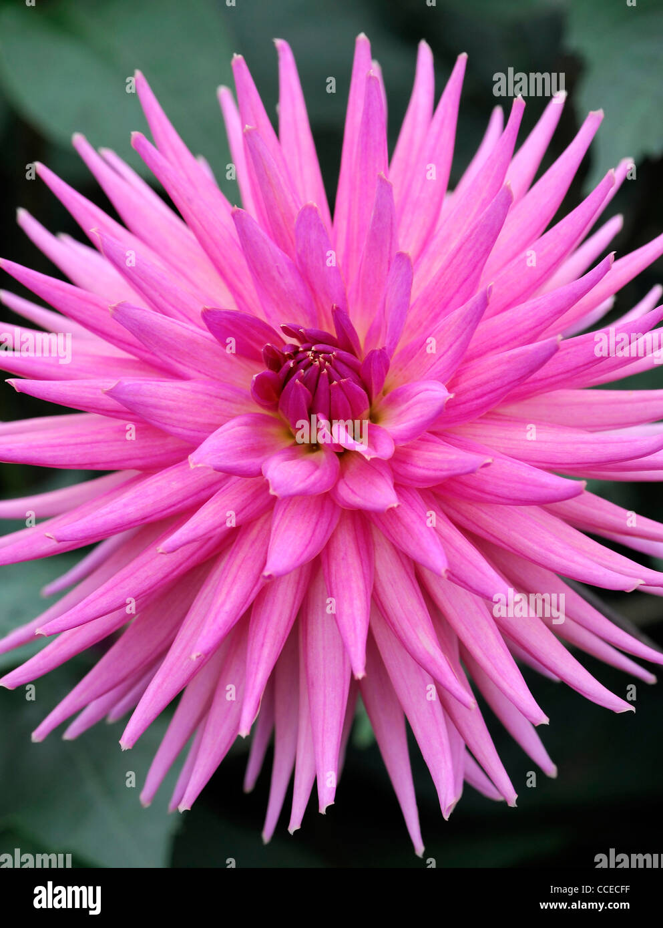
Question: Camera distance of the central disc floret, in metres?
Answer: 0.240 m

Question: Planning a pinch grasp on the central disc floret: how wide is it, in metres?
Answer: 0.022 m

